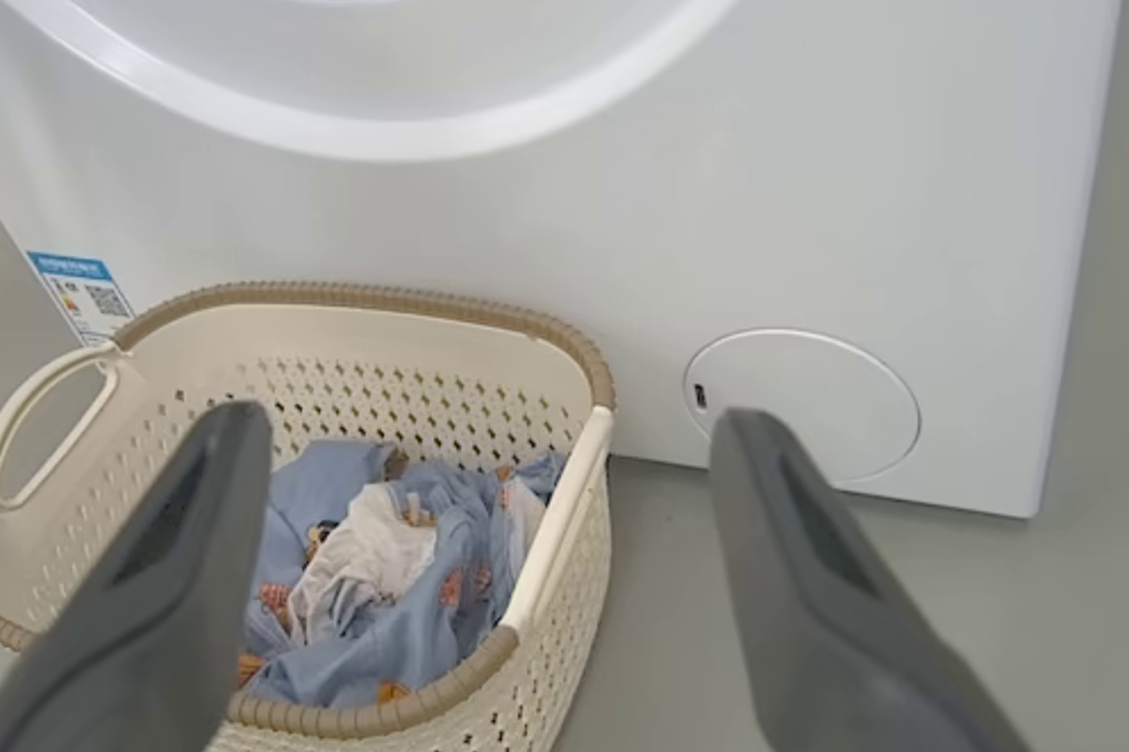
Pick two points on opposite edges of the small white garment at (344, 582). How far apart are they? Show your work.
Actual size ≈ 6.9 cm
Opposite edges: (292, 642), (402, 518)
Size in the image = √((402 − 292)² + (642 − 518)²) = 166 px
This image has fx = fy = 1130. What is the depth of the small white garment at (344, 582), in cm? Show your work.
Depth = focal length × actual size ÷ size in the image = 1130 × 6.9 ÷ 166 = 47.0 cm
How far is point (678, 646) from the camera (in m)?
0.514
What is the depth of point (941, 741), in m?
0.066
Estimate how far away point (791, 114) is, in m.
0.402
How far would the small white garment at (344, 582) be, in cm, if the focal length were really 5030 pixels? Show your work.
Depth = focal length × actual size ÷ size in the image = 5030 × 6.9 ÷ 166 = 209.1 cm
